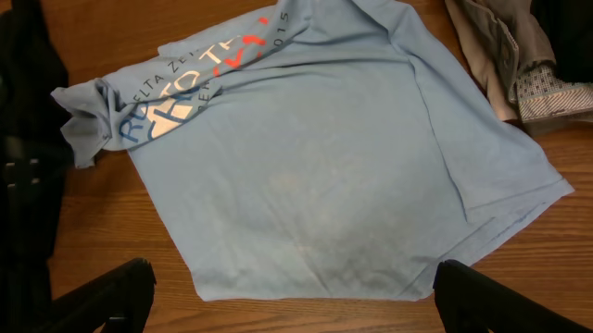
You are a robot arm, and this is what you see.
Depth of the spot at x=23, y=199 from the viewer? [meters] 0.302 meters
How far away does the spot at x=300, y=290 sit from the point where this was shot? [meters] 0.368 meters
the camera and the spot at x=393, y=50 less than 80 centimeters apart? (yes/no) yes
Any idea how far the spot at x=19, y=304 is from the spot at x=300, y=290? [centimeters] 43.4 centimeters
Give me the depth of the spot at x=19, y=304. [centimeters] 45.1 centimeters
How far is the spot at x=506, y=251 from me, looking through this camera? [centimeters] 32.3 centimeters
